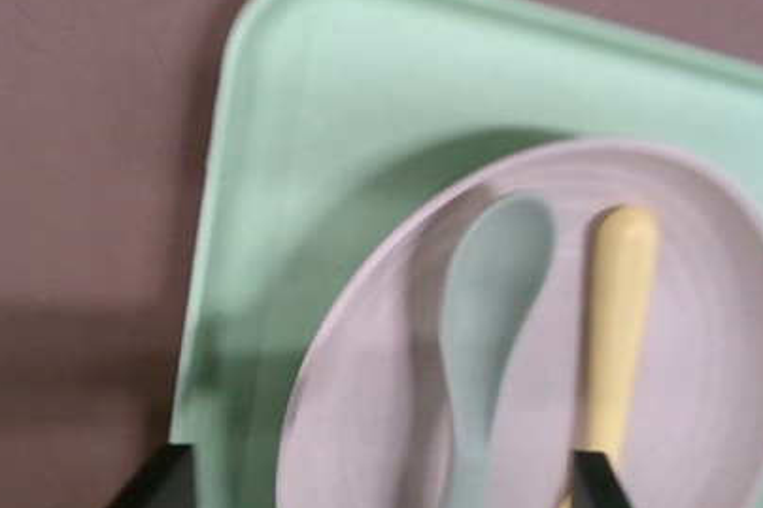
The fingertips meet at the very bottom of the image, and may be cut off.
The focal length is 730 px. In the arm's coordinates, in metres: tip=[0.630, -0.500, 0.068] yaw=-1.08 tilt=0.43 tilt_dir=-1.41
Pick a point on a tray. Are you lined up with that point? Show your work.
Tray: pixel (378, 78)
Going straight down, the gripper lands at: (317, 399)
Offset right in the image ≈ 0.026 m
Offset up in the image ≈ 0.091 m
Image right, in the arm's axes = (cos(yaw), sin(yaw)) = (cos(-1.08), sin(-1.08)) = (0.471, -0.882)
Image up, in the arm's axes = (-sin(yaw), cos(yaw)) = (0.882, 0.471)
Move = offset right × image right + offset up × image up = 0.026 × (0.471, -0.882) + 0.091 × (0.882, 0.471) = (0.093, 0.020) m
Target = tip + move = (0.630, -0.500) + (0.093, 0.020) = (0.723, -0.480) m
Length of the move = √(0.093² + 0.020²) = 0.095 m
Lined up (within 0.02 m)? 0.095 ≥ 0.02, so no
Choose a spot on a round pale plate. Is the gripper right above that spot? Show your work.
Round pale plate: pixel (367, 423)
Going straight down, the gripper lands at: (317, 399)
Offset right in the image ≈ 0.017 m
Offset up in the image ≈ -0.013 m
Image right, in the arm's axes = (cos(yaw), sin(yaw)) = (cos(-1.08), sin(-1.08)) = (0.471, -0.882)
Image up, in the arm's axes = (-sin(yaw), cos(yaw)) = (0.882, 0.471)
Move = offset right × image right + offset up × image up = 0.017 × (0.471, -0.882) + (-0.013) × (0.882, 0.471) = (-0.003, -0.021) m
Target = tip + move = (0.630, -0.500) + (-0.003, -0.021) = (0.627, -0.521) m
Length of the move = √((-0.003)² + (-0.021)²) = 0.021 m
Lined up (within 0.02 m)? 0.021 ≥ 0.02, so no
